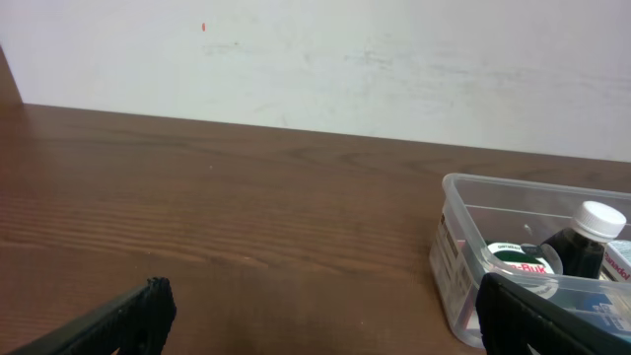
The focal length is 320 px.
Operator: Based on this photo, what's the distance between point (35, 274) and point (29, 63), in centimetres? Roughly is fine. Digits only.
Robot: 47
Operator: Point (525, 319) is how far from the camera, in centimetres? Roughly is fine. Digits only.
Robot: 7
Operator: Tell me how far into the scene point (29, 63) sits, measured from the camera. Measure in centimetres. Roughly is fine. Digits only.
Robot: 56
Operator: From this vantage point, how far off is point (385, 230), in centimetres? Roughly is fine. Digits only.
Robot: 39
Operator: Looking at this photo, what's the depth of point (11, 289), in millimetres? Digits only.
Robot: 271
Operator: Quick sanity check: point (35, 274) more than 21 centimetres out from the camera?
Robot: yes
